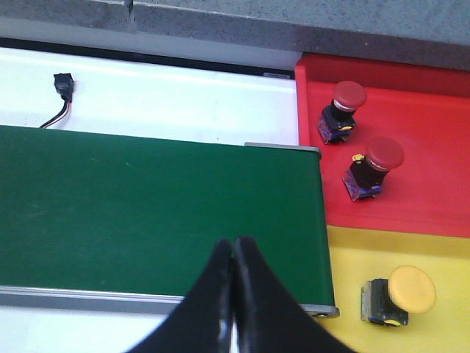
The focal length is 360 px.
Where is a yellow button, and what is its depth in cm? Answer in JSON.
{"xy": [412, 290], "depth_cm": 28.8}
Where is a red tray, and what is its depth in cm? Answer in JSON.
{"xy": [416, 106], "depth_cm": 50.1}
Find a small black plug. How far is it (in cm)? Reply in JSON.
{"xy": [62, 80], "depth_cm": 45.5}
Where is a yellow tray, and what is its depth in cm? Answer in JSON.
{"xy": [366, 255], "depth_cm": 37.9}
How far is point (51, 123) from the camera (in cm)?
42.5
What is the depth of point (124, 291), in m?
0.28
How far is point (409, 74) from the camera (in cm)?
48.6
